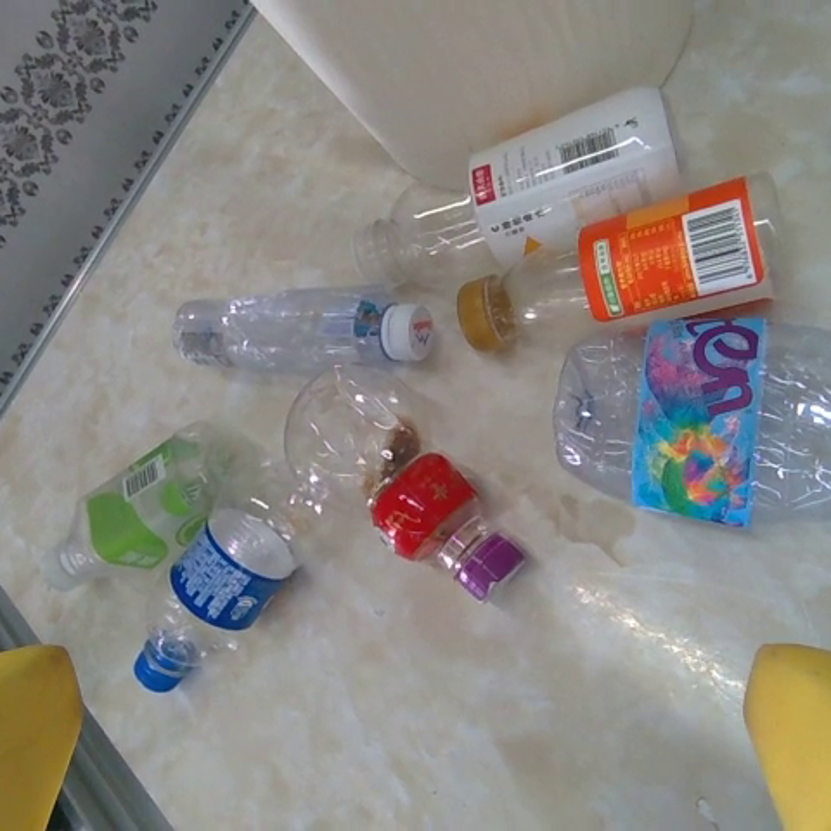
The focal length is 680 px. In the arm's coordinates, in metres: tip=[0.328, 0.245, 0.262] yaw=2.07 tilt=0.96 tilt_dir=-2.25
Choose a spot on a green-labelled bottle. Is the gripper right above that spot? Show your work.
Green-labelled bottle: pixel (141, 511)
Where the gripper would land: (679, 703)
Gap right in the image ≈ -0.284 m
Gap up in the image ≈ 0.109 m
Image right, in the arm's axes = (cos(yaw), sin(yaw)) = (cos(2.07), sin(2.07)) = (-0.479, 0.878)
Image up, in the arm's axes = (-sin(yaw), cos(yaw)) = (-0.878, -0.479)
Move = gap right · image right + gap up · image up = -0.284 · (-0.479, 0.878) + 0.109 · (-0.878, -0.479) = (0.040, -0.302) m
Target = tip + move = (0.328, 0.245) + (0.040, -0.302) = (0.368, -0.057) m
Length of the move = √(0.040² + (-0.302)²) = 0.305 m
Lined up (within 0.02 m)? 0.305 ≥ 0.02, so no
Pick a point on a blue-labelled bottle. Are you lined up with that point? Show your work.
Blue-labelled bottle: pixel (691, 416)
Where the gripper would land: (679, 703)
Gap right in the image ≈ 0.029 m
Gap up in the image ≈ 0.111 m
Image right, in the arm's axes = (cos(yaw), sin(yaw)) = (cos(2.07), sin(2.07)) = (-0.479, 0.878)
Image up, in the arm's axes = (-sin(yaw), cos(yaw)) = (-0.878, -0.479)
Move = gap right · image right + gap up · image up = 0.029 · (-0.479, 0.878) + 0.111 · (-0.878, -0.479) = (-0.111, -0.028) m
Target = tip + move = (0.328, 0.245) + (-0.111, -0.028) = (0.217, 0.217) m
Length of the move = √((-0.111)² + (-0.028)²) = 0.114 m
Lined up (within 0.02 m)? 0.114 ≥ 0.02, so no
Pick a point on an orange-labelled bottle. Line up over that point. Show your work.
Orange-labelled bottle: pixel (669, 257)
Where the gripper would land: (679, 703)
Gap right in the image ≈ 0.032 m
Gap up in the image ≈ 0.183 m
Image right, in the arm's axes = (cos(yaw), sin(yaw)) = (cos(2.07), sin(2.07)) = (-0.479, 0.878)
Image up, in the arm's axes = (-sin(yaw), cos(yaw)) = (-0.878, -0.479)
Move = gap right · image right + gap up · image up = 0.032 · (-0.479, 0.878) + 0.183 · (-0.878, -0.479) = (-0.176, -0.060) m
Target = tip + move = (0.328, 0.245) + (-0.176, -0.060) = (0.152, 0.185) m
Length of the move = √((-0.176)² + (-0.060)²) = 0.186 m
Lined up before moving (within 0.02 m)? 0.186 ≥ 0.02, so no
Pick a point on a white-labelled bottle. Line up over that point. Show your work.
White-labelled bottle: pixel (572, 163)
Where the gripper would land: (679, 703)
Gap right in the image ≈ -0.004 m
Gap up in the image ≈ 0.246 m
Image right, in the arm's axes = (cos(yaw), sin(yaw)) = (cos(2.07), sin(2.07)) = (-0.479, 0.878)
Image up, in the arm's axes = (-sin(yaw), cos(yaw)) = (-0.878, -0.479)
Move = gap right · image right + gap up · image up = -0.004 · (-0.479, 0.878) + 0.246 · (-0.878, -0.479) = (-0.214, -0.121) m
Target = tip + move = (0.328, 0.245) + (-0.214, -0.121) = (0.114, 0.124) m
Length of the move = √((-0.214)² + (-0.121)²) = 0.246 m
Lined up before moving (within 0.02 m)? 0.246 ≥ 0.02, so no
